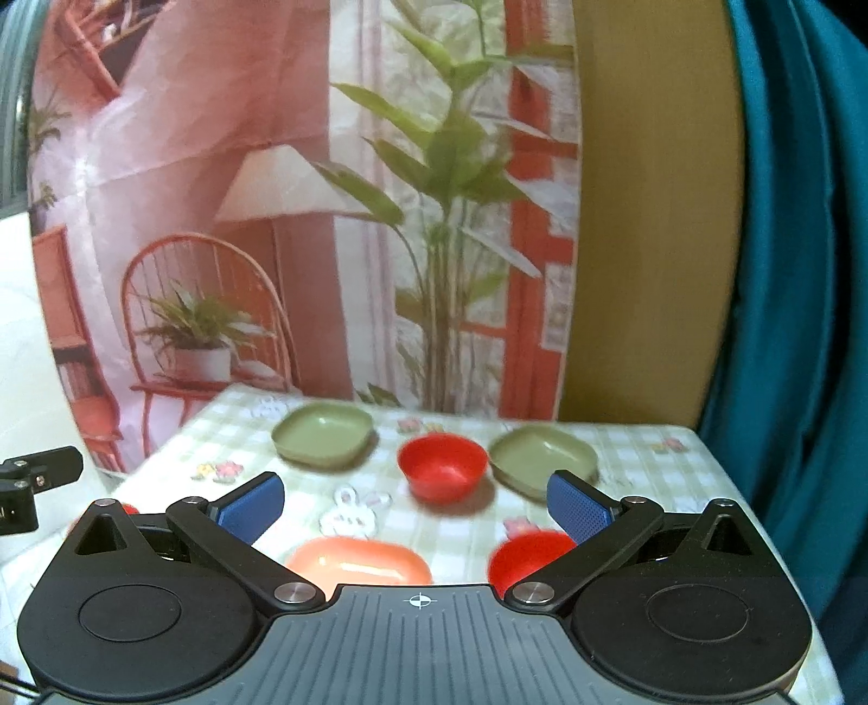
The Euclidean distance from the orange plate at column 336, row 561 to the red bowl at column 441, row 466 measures 215 mm.
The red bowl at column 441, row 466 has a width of 118 mm.
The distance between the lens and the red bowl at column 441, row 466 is 588 mm.
